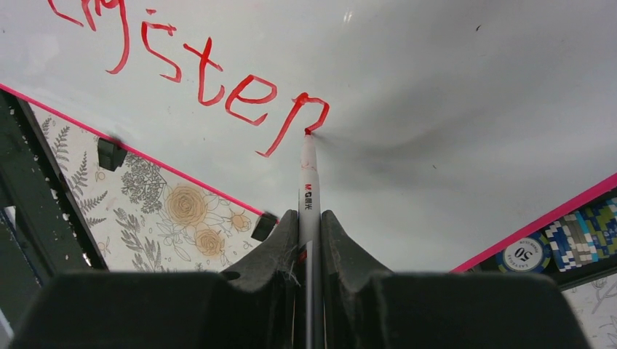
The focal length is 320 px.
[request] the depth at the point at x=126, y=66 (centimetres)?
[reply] 20.0cm
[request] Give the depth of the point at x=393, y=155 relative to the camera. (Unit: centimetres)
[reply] 17.0cm
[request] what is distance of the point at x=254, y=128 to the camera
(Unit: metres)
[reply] 0.196m
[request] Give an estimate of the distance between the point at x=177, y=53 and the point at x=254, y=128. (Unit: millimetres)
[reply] 59mm
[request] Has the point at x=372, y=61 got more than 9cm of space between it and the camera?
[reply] yes
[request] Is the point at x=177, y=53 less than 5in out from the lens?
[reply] no
